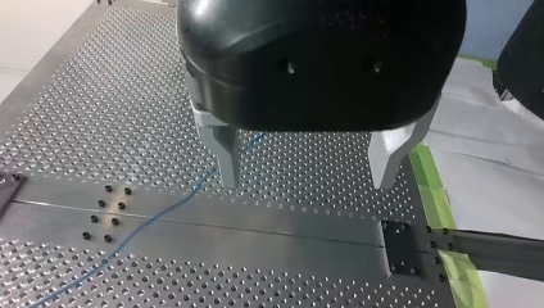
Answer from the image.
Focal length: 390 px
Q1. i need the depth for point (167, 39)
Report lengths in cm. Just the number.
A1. 96.5

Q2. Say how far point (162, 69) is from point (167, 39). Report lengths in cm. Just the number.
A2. 13.7

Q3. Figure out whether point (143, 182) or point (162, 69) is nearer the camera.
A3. point (143, 182)

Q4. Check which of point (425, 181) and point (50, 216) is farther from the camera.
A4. point (425, 181)

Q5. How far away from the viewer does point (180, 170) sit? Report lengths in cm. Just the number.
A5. 67.4

